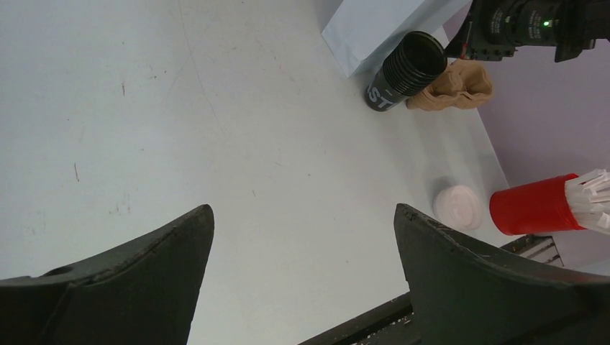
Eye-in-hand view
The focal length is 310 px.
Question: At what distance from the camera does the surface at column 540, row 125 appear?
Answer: around 73.4 centimetres

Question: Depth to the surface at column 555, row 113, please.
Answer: around 70.2 centimetres

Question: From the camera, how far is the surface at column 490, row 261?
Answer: around 7.8 centimetres

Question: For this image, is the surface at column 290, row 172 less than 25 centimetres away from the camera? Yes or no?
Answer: no

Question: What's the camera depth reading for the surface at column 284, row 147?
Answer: around 54.0 centimetres

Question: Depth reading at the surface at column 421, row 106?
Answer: around 64.6 centimetres

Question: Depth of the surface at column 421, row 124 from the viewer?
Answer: around 69.2 centimetres

